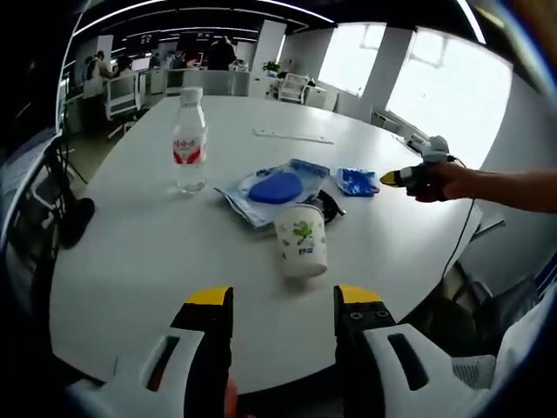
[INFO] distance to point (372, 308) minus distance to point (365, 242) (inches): -9
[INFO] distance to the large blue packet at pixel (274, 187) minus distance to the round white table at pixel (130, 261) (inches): 6
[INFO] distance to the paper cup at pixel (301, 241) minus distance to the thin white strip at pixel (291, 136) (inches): -15
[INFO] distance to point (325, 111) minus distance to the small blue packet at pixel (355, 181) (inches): 27
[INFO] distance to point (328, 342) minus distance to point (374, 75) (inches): -84
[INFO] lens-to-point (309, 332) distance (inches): 7
